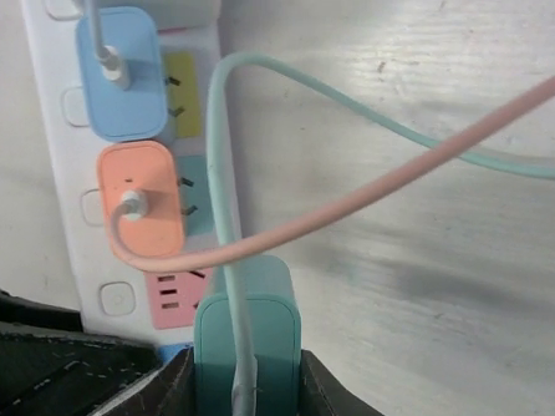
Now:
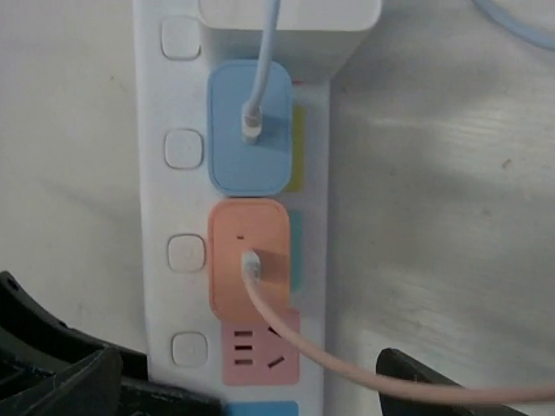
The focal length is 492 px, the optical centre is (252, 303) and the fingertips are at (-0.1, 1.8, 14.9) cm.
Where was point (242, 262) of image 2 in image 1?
[122, 200]
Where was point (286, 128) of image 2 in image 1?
[157, 70]
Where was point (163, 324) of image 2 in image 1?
[89, 277]
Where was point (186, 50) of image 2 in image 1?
[71, 9]
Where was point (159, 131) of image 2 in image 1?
[57, 92]
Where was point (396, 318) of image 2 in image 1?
[311, 245]
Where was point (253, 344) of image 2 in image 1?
[177, 287]
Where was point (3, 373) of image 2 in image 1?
out of view
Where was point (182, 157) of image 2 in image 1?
[82, 115]
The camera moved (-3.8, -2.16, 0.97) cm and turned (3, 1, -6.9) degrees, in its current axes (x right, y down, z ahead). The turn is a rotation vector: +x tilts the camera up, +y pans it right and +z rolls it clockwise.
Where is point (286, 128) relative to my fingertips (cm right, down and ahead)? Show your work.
Match in image 1: (157, 70)
Lens distortion: small
With the camera's turn undone = (157, 70) rotated by (-3, -1, 6.9) degrees = (177, 90)
Disparity in x = 177 − 286 = -109 px
Pixels from centre = 177 − 252 = -75 px
Depth = (focal length × move right − pixels from centre × move ahead) ÷ disparity = (492 × (-3.8) − (-75) × 0.97) ÷ (-109) = (-1869.6 − (-72.75)) ÷ (-109) = -1796.85 ÷ (-109) = 16.5 cm
Right of the camera = (x − centre x) × depth ÷ focal length = (286 − 252) × 16.5 ÷ 492 = 1.1 cm
Down from the camera = (y − centre y) × depth ÷ focal length = (128 − 303) × 16.5 ÷ 492 = -5.9 cm
From the fingertips = (right, down, depth) − fingertips = (1.1, -5.9, 16.5) − (-0.1, 1.8, 14.9) = (1.2, -7.7, 1.6) cm
Would closing now pinch that exact spot? no
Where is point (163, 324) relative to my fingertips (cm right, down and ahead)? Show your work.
Match in image 1: (89, 277)
Lens distortion: small
With the camera's turn undone = (89, 277) rotated by (-3, -1, 6.9) degrees = (83, 283)
Disparity in x = 83 − 163 = -80 px
Pixels from centre = 83 − 252 = -169 px
Depth = (focal length × move right − pixels from centre × move ahead) ÷ disparity = (492 × (-3.8) − (-169) × 0.97) ÷ (-80) = (-1869.6 − (-163.93)) ÷ (-80) = -1705.67 ÷ (-80) = 21.3 cm
Right of the camera = (x − centre x) × depth ÷ focal length = (163 − 252) × 21.3 ÷ 492 = -3.9 cm
Down from the camera = (y − centre y) × depth ÷ focal length = (324 − 303) × 21.3 ÷ 492 = 0.9 cm
From the fingertips = (right, down, depth) − fingertips = (-3.9, 0.9, 21.3) − (-0.1, 1.8, 14.9) = (-3.8, -0.9, 6.4) cm
Would closing now pinch that exact spot? no
